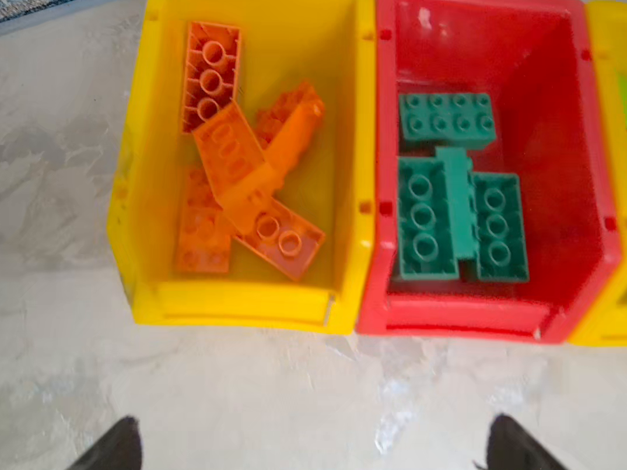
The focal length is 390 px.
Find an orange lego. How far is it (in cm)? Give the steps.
Location: (283, 239)
Edge pixels: (266, 260), (298, 215)
Size in pixels = √((298 − 266)² + (260 − 215)²) = 55 px
Real size ≈ 3.1 cm
Distance from the camera = focal length × real size / size in pixels = 390 × 3.1 / 55 = 22.0 cm
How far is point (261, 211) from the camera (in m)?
0.218
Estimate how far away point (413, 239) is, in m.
0.215
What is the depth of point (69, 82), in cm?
27.4
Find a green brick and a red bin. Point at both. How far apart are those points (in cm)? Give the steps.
Green brick: pixel (501, 258), depth ≈ 24.2 cm
Red bin: pixel (462, 39), depth ≈ 24.4 cm
Difference in the image plane ≈ 12.9 cm
Depth difference = 24.4 − 24.2 = 0.2 cm
Distance = √(difference in the image plane² + depth difference²) = √(12.9² + 0.2²) = 12.9 cm
